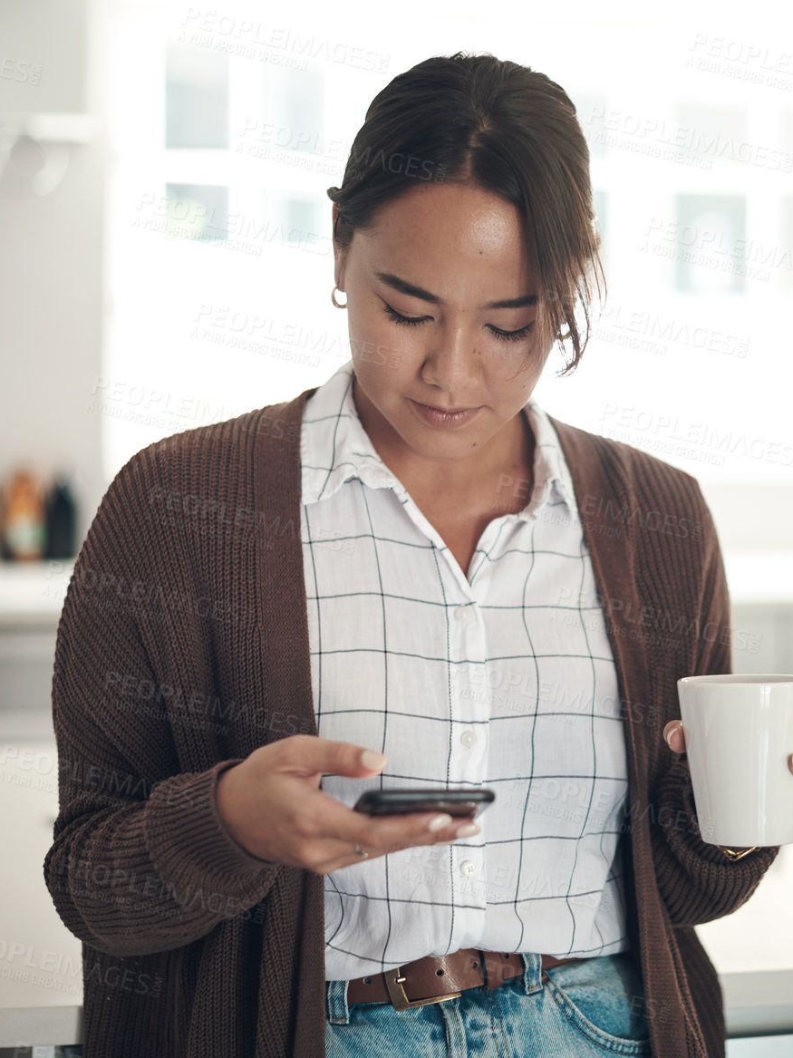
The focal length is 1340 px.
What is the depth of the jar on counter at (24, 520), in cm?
306.2
